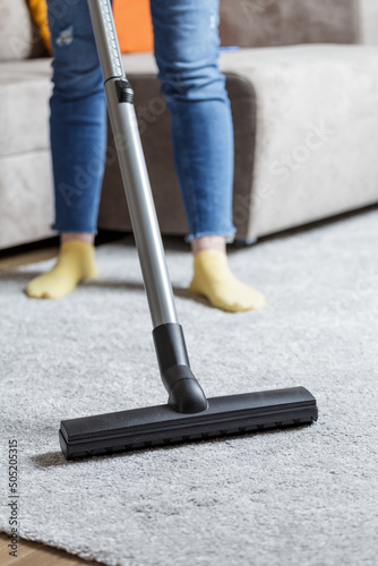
What is the real-world size of the black floor nozzle at its longest? Answer: I'd put the black floor nozzle at 1.2 feet.
I need the actual distance from the black plastic joint on wand located at 178,370 to the yellow sock located at 222,283, not the on-screen one. Answer: Roughly 2.6 feet.
Work out which of the black floor nozzle and the yellow sock located at 222,283 is closer to the camera. Answer: The black floor nozzle is closer to the camera.
The black plastic joint on wand located at 178,370 less wide than 0.24 feet? (yes/no) Answer: yes
What's the depth to the black plastic joint on wand located at 178,370? Answer: 6.3 feet or so.
